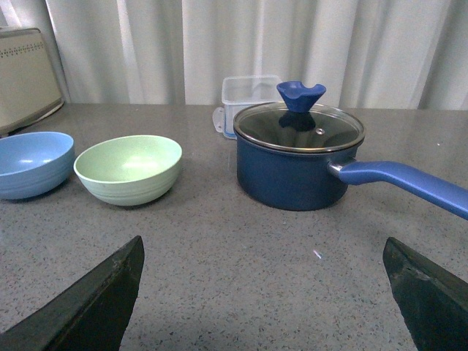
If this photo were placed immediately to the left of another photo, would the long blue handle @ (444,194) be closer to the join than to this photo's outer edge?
yes

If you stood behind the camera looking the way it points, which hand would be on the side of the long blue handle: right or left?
right

